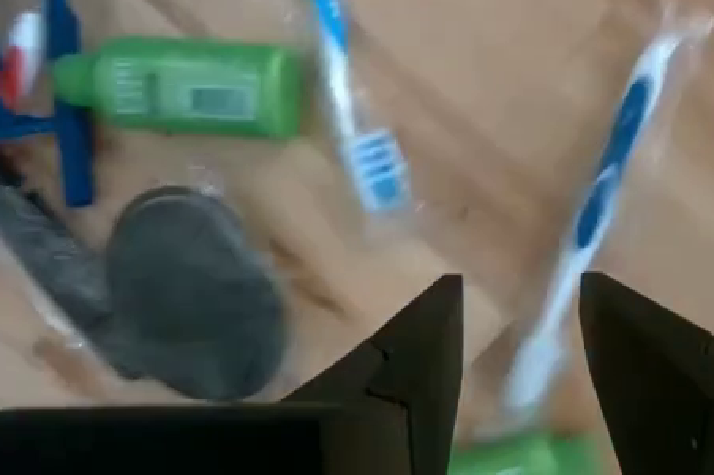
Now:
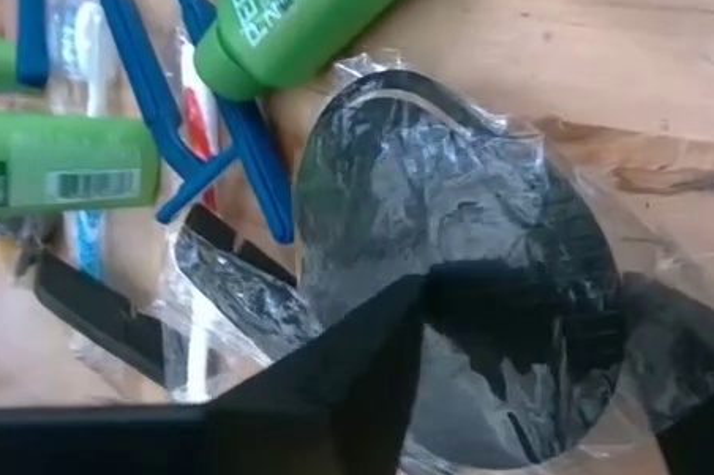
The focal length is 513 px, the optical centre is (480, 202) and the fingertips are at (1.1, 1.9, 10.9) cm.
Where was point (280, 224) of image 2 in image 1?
[77, 196]
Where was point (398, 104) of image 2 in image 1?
[213, 219]
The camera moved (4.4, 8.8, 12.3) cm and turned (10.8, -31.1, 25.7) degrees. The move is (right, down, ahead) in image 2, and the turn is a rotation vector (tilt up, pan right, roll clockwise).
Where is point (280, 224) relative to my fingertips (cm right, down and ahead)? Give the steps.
Same point in image 1: (77, 196)
Lens distortion: small
With the camera's turn undone = (77, 196) rotated by (-10.8, 31.1, -25.7) degrees = (451, 375)
Disparity in x = 451 − 280 = 171 px
Pixels from centre = 451 − 480 = -29 px
Depth = (focal length × move right − pixels from centre × move ahead) ÷ disparity = (513 × 4.4 − (-29) × 12.3) ÷ 171 = (2257.2 − (-356.7)) ÷ 171 = 2613.9 ÷ 171 = 15.3 cm
Right of the camera = (x − centre x) × depth ÷ focal length = (280 − 480) × 15.3 ÷ 513 = -6.0 cm
Down from the camera = (y − centre y) × depth ÷ focal length = (224 − 202) × 15.3 ÷ 513 = 0.7 cm
From the fingertips = (right, down, depth) − fingertips = (-6.0, 0.7, 15.3) − (1.1, 1.9, 10.9) = (-7.1, -1.2, 4.4) cm
If I closed now, would that point be between the fingertips? no
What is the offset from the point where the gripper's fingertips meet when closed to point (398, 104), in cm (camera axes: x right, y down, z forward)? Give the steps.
Same point in image 1: (213, 219)
Lens distortion: small
With the camera's turn undone = (213, 219) rotated by (-10.8, 31.1, -25.7) degrees = (553, 357)
Disparity in y = 357 − 104 = 253 px
Pixels from centre = 357 − 202 = 155 px
Depth = (focal length × move down − pixels from centre × move ahead) ÷ disparity = (513 × 8.8 − 155 × 12.3) ÷ 253 = (4514.4 − 1906.5) ÷ 253 = 2607.9 ÷ 253 = 10.3 cm
Right of the camera = (x − centre x) × depth ÷ focal length = (398 − 480) × 10.3 ÷ 513 = -1.6 cm
Down from the camera = (y − centre y) × depth ÷ focal length = (104 − 202) × 10.3 ÷ 513 = -2.0 cm
From the fingertips = (right, down, depth) − fingertips = (-1.6, -2.0, 10.3) − (1.1, 1.9, 10.9) = (-2.7, -3.9, -0.6) cm
If I closed now, would that point be between the fingertips? no
